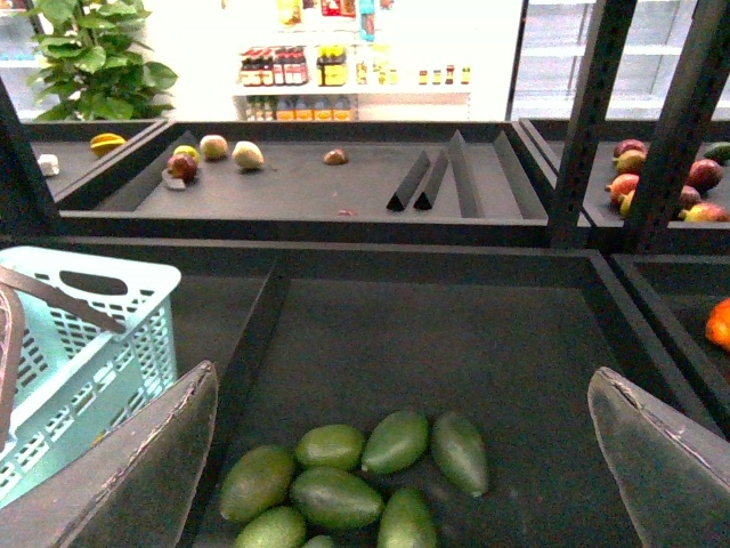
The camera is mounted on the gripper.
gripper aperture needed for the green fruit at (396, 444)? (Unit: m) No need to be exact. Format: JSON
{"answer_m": 0.07}
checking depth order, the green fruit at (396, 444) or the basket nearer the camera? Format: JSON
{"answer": "basket"}
